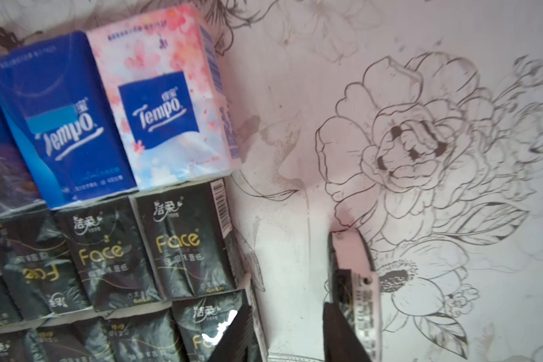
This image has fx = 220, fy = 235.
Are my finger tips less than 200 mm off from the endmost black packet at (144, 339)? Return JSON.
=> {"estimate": true}
